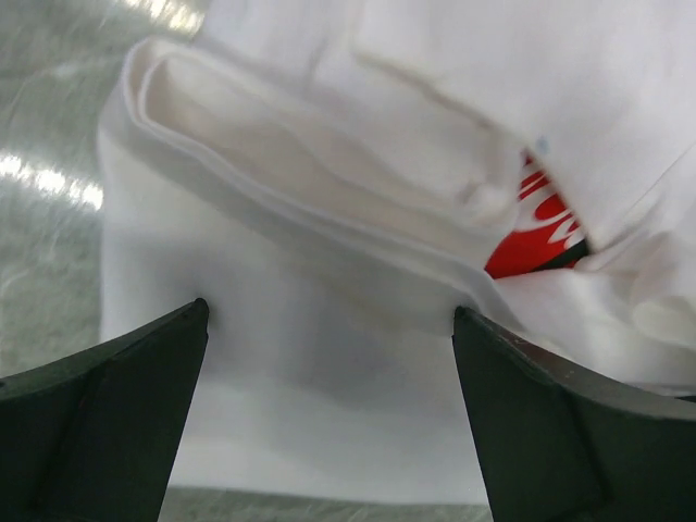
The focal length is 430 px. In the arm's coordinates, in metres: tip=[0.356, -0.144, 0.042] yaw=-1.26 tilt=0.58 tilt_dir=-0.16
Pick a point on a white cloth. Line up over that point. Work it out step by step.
White cloth: pixel (298, 187)
Spot straight below the gripper: (323, 302)
Offset right in the image ≈ -0.006 m
Offset up in the image ≈ 0.042 m
Image right, in the arm's axes = (cos(yaw), sin(yaw)) = (cos(-1.26), sin(-1.26)) = (0.306, -0.952)
Image up, in the arm's axes = (-sin(yaw), cos(yaw)) = (0.952, 0.306)
Move = offset right × image right + offset up × image up = -0.006 × (0.306, -0.952) + 0.042 × (0.952, 0.306) = (0.038, 0.019) m
Goal = tip + move = (0.356, -0.144) + (0.038, 0.019) = (0.394, -0.125) m
Length of the move = √(0.038² + 0.019²) = 0.042 m
Already lined up (within 0.02 m)? 0.042 ≥ 0.02, so no
